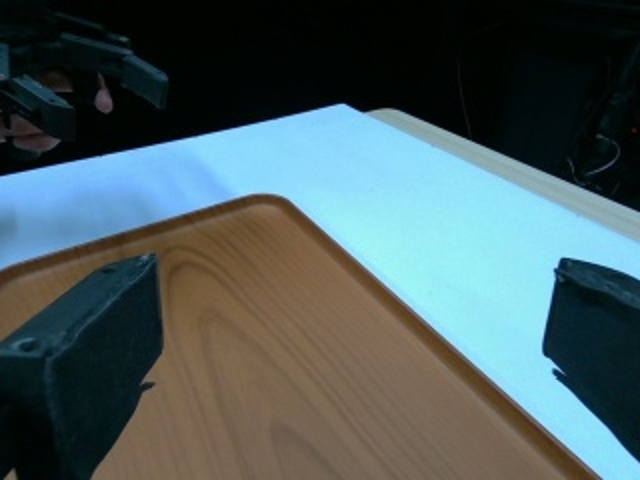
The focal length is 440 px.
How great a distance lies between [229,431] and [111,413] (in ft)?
0.611

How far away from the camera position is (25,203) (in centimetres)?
44.5

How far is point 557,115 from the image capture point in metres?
1.329

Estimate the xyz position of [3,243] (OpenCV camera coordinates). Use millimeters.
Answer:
(-292, 3, 388)

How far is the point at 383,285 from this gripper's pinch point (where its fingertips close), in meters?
0.213

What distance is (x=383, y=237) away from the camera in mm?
396

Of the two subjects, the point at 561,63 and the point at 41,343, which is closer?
the point at 41,343

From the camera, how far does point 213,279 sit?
343 mm

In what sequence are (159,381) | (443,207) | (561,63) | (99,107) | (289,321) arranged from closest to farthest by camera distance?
(159,381) < (289,321) < (99,107) < (443,207) < (561,63)

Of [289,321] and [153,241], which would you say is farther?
[153,241]

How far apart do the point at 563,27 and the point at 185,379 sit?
53.65 inches

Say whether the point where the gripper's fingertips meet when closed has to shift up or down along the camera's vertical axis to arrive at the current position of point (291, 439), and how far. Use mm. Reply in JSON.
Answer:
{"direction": "down", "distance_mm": 100}

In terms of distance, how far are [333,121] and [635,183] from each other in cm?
150.1

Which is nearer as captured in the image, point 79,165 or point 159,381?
point 159,381

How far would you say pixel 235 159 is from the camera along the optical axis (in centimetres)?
53.1

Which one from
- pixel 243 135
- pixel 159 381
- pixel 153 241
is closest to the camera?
pixel 159 381

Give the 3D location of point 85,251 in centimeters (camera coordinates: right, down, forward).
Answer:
(-20.3, 0.9, 36.7)

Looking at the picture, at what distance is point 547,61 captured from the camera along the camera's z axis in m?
1.291

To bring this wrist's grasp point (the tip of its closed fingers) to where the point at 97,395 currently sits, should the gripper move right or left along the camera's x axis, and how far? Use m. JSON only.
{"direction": "left", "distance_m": 0.040}

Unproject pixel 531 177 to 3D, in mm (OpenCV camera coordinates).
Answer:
(250, -75, 521)

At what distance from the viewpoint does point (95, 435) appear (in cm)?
6.5

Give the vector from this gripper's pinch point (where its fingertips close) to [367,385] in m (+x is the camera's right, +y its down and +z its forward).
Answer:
(0.022, 0.079, 0.150)

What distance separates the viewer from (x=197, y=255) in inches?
14.53

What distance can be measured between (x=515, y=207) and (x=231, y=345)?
310 mm

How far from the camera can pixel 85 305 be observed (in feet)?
0.223

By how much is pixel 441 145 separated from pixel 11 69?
0.496 metres

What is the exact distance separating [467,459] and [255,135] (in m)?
0.476
